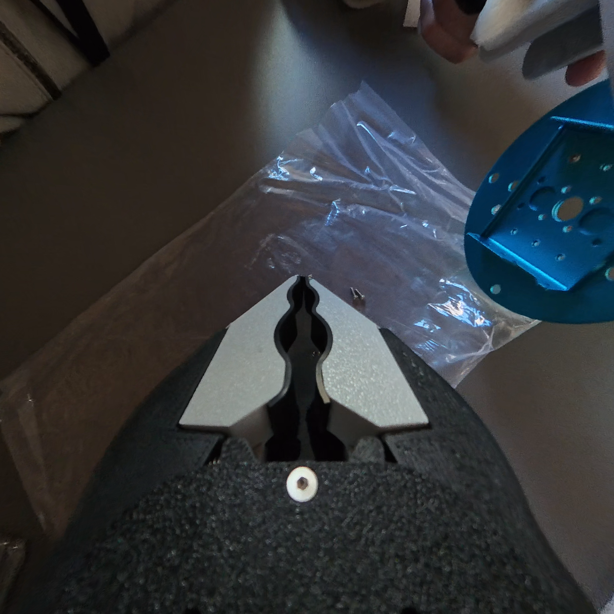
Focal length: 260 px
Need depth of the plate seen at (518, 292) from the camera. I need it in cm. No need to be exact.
10 centimeters
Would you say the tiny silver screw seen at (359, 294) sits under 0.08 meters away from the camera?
No
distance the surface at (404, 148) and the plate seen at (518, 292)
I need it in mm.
121 millimeters
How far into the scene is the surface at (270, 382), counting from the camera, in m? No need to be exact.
0.08 meters
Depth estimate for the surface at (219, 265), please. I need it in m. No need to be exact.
0.16 meters
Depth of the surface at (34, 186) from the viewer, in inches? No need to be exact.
7 inches
